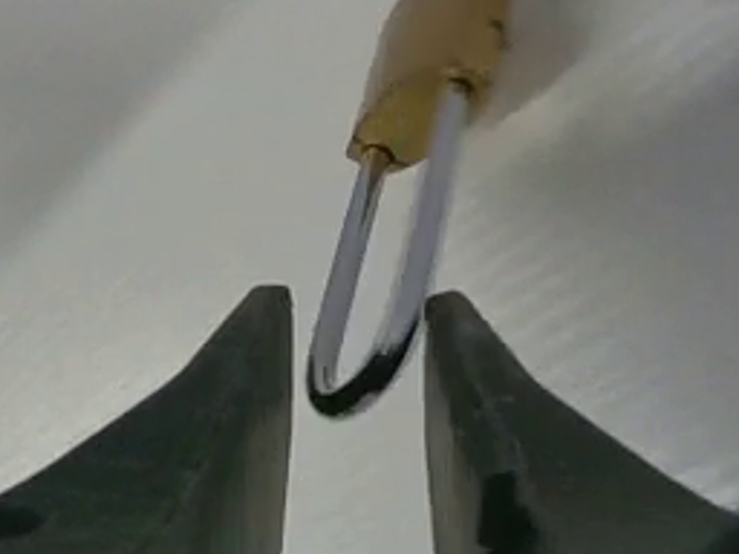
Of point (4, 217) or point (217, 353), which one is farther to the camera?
point (4, 217)

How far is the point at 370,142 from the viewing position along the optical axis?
6.47 inches

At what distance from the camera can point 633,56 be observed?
0.167 m

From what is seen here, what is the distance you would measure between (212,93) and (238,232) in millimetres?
28

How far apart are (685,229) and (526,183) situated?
0.027 metres

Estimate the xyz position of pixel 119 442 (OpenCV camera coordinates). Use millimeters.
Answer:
(-20, 13, 93)

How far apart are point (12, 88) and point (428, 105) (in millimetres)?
131

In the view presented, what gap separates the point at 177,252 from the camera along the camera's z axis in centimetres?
22.9

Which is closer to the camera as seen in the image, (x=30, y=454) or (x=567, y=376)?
(x=567, y=376)

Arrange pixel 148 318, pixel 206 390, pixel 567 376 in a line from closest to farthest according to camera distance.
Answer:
pixel 206 390, pixel 567 376, pixel 148 318

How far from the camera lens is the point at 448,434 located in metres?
0.095

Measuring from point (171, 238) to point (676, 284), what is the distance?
0.347 feet

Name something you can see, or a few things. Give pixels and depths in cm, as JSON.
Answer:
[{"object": "small brass padlock", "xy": [434, 53], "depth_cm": 16.4}]

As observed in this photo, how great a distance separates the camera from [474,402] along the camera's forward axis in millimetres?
102

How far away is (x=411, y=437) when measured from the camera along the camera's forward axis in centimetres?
19.9

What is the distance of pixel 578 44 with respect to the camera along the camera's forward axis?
172 mm

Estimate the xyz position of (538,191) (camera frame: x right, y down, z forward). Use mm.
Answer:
(27, -14, 179)

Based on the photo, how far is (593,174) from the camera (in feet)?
0.569
